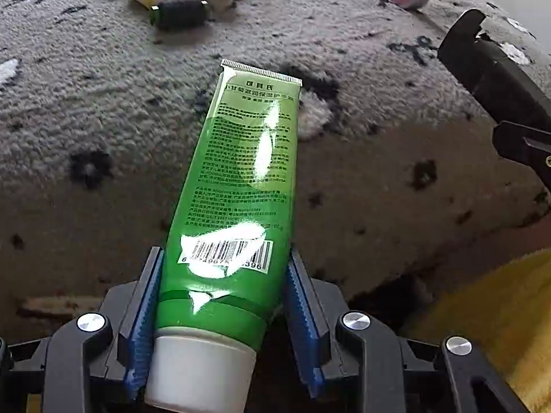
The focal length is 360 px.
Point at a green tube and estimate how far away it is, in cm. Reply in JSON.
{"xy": [243, 198], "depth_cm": 12.1}
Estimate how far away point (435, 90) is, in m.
0.264
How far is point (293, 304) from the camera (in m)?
0.092
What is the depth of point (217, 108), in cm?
15.4
